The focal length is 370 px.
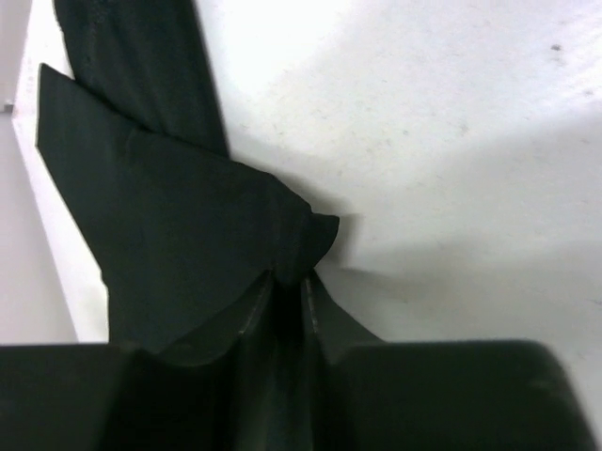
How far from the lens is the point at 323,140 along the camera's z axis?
141 millimetres

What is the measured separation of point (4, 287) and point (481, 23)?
74.3cm

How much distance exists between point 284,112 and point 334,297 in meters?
0.079

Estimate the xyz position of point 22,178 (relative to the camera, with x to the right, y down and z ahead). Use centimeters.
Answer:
(-48.0, -8.4, 62.8)

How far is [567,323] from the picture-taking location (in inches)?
3.78

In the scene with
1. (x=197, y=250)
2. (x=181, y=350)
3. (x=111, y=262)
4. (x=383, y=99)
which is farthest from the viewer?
(x=111, y=262)

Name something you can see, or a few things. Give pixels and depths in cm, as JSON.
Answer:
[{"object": "mat", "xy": [188, 236], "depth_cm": 21.4}]

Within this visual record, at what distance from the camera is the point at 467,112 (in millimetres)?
102

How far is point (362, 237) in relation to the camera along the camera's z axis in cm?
13.8

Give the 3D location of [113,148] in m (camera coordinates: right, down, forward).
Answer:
(-0.132, -0.055, 0.257)

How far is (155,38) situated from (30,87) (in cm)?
37.0

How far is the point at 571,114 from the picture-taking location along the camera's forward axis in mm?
86

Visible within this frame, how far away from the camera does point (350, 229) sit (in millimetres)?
141

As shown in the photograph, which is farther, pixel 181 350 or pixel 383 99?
pixel 383 99

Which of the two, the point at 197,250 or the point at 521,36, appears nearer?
the point at 521,36

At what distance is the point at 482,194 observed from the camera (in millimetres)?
105

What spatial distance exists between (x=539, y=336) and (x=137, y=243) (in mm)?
247

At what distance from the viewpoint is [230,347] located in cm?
7.1
